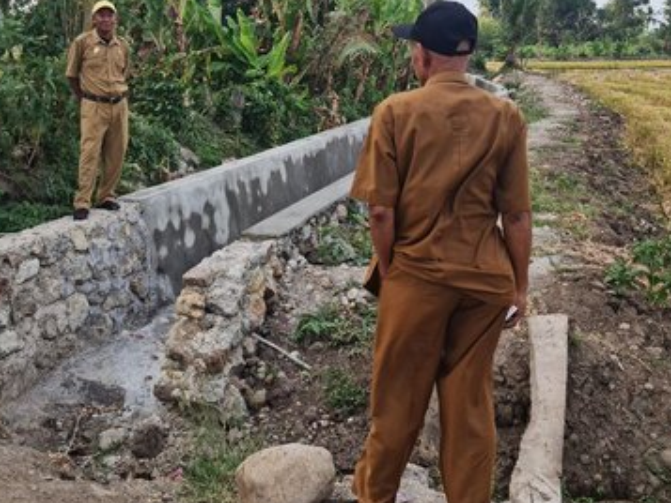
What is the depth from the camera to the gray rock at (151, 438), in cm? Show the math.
Edges: (149, 418), (149, 459)
Actual span across the view ~ 21.2 cm
Span in the image = 459 - 418 = 41 px
Focal length ~ 790 px
Distance = focal length * actual span / span in the image = 790 * 21.2 / 41 = 408.5 cm
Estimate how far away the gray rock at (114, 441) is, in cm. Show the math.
Edges: (98, 437), (127, 437)
Actual span across the view ~ 15.4 cm
Span in the image = 127 - 98 = 29 px
Distance = focal length * actual span / span in the image = 790 * 15.4 / 29 = 419.5 cm
